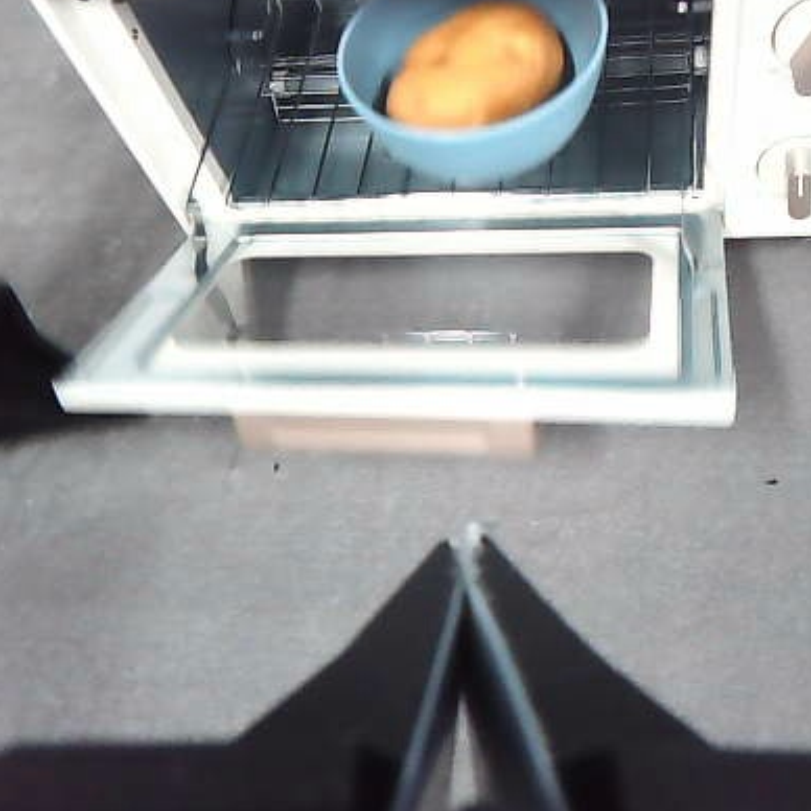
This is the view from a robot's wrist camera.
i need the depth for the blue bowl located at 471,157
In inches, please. 16.6
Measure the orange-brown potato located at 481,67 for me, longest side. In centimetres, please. 8.2
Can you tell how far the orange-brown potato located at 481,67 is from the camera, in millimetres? 420
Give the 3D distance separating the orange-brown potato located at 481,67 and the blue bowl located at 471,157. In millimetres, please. 40
